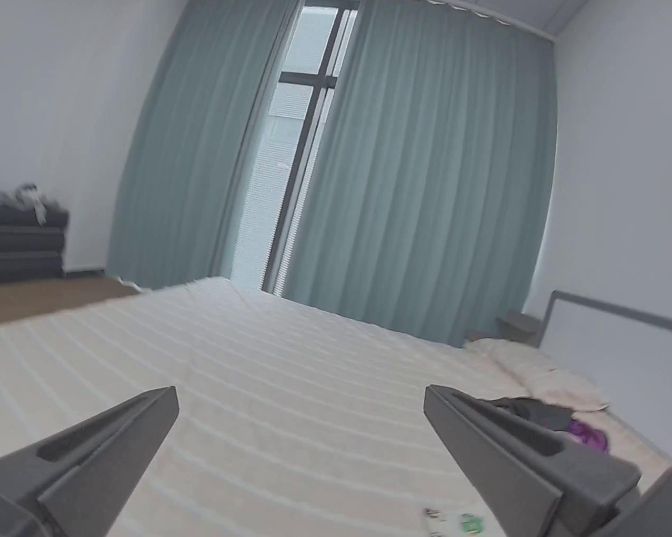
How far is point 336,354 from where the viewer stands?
955 millimetres

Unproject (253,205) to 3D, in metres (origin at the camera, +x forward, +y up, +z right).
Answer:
(1.910, 0.466, -0.602)

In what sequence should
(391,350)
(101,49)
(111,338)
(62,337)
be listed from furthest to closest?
(101,49), (391,350), (111,338), (62,337)

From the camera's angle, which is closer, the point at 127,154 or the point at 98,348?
the point at 98,348

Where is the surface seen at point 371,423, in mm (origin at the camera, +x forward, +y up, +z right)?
(595, -363, 91)

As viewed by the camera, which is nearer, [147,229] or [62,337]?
[62,337]

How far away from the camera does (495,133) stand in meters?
1.655

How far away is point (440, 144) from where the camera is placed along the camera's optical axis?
1.688 metres

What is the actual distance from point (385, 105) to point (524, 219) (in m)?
1.230

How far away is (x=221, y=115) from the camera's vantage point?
1774mm

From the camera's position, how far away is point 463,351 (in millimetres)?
1394

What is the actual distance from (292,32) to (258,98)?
0.681m

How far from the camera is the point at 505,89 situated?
1.621 m

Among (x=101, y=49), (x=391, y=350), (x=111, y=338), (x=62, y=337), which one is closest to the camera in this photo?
(x=62, y=337)

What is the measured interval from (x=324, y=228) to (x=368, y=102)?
0.934m

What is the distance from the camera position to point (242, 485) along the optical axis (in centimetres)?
32.9

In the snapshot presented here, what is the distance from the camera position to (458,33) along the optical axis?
5.291ft

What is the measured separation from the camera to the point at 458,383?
0.933 m

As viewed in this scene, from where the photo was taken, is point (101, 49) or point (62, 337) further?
point (101, 49)

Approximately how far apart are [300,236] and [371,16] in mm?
1832

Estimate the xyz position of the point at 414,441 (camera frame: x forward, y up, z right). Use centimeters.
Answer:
(55.8, -39.3, 18.7)

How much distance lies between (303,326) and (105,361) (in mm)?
784

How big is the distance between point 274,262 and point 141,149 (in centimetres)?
154.3
